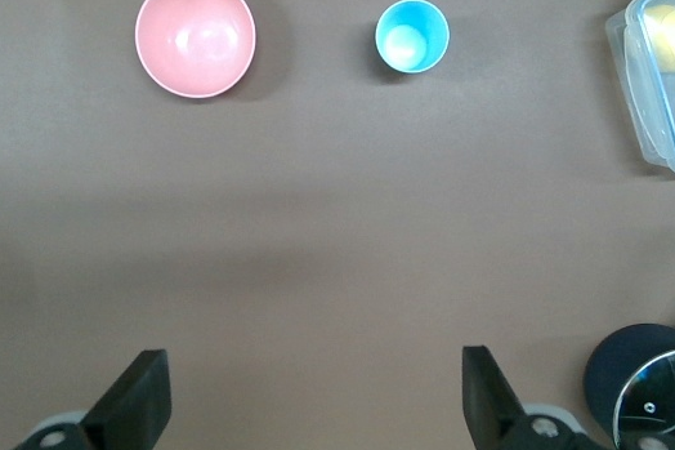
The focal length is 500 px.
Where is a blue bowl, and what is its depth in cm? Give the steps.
Pixel: (412, 29)
Edge pixels: (376, 36), (448, 36)
Size in pixels = 448 - 376 = 72 px
Physical size ≈ 8.2 cm
Depth = focal length * physical size / size in pixels = 500 * 8.2 / 72 = 56.9 cm
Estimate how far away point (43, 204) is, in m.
0.626
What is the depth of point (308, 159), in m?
0.616
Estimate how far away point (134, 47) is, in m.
0.607
